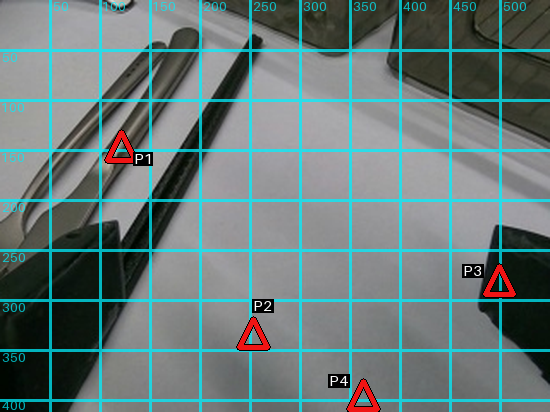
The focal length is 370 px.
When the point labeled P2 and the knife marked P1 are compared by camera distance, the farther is the knife marked P1.
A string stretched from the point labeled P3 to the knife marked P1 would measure 152mm.
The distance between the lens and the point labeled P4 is 107mm.
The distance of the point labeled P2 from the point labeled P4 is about 37mm.
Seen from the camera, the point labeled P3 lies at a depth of 81mm.
